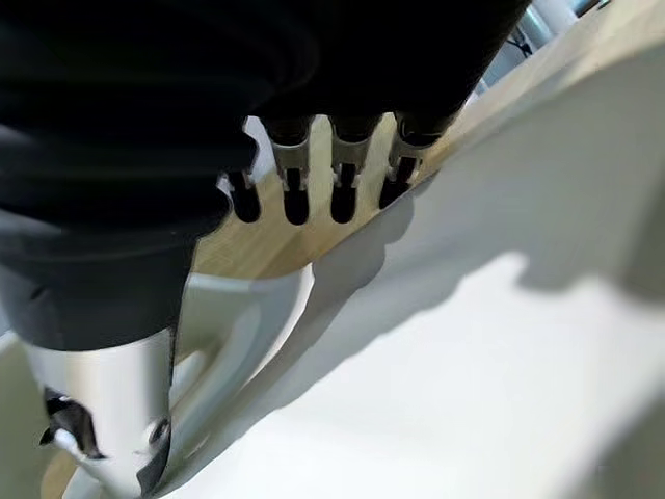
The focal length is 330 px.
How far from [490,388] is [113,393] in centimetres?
7.8

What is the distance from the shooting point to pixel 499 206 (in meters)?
0.097

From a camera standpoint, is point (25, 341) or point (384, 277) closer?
point (25, 341)

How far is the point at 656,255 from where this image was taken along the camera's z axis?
0.212 ft

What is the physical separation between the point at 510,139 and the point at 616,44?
62mm

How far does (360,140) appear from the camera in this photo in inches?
4.84

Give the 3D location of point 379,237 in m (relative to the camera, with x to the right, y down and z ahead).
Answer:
(0.025, -0.011, 0.128)

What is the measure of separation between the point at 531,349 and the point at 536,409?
0.012m

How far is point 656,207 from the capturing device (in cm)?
7.0

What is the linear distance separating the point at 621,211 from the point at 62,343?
120mm

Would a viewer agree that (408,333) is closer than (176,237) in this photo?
No

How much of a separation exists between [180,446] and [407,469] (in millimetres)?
98

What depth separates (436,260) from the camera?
9.8 centimetres

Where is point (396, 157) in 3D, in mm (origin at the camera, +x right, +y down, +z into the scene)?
(33, -44, 135)

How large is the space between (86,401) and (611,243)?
11.7 cm

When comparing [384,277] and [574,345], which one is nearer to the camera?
[574,345]

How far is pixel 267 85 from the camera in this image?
0.190 ft

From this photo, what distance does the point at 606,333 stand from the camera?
0.062m

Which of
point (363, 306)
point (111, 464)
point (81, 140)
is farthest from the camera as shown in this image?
point (363, 306)

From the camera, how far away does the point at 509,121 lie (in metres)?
0.124

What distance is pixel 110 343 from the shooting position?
6.4 centimetres

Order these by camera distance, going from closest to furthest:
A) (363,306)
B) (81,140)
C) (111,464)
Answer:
(81,140), (111,464), (363,306)

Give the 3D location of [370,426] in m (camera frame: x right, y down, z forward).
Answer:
(0.013, 0.038, 0.077)
